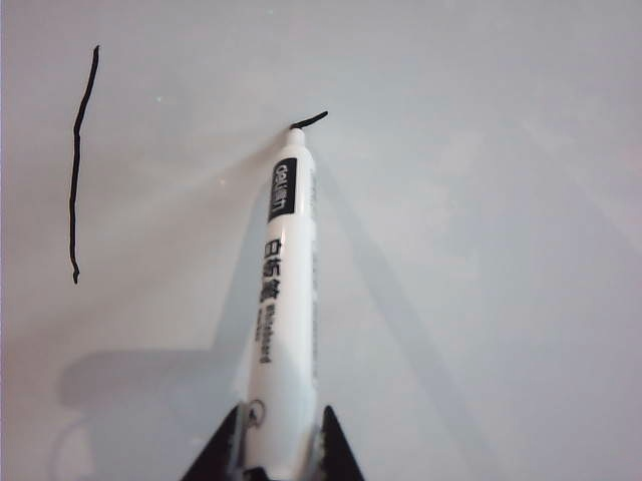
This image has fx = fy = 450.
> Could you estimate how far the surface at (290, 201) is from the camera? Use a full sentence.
The camera depth at the surface at (290, 201) is 0.137 meters.
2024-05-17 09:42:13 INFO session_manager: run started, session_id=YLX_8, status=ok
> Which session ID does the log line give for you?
The session ID is YLX_8.
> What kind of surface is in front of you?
A smooth, pale whiteboard-like surface
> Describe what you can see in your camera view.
A white Deli whiteboard marker held in a dark gripper touches a pale surface at the end of a short black stroke, with a longer, wavy black line to the left.
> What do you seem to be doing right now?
Drawing lines with a marker
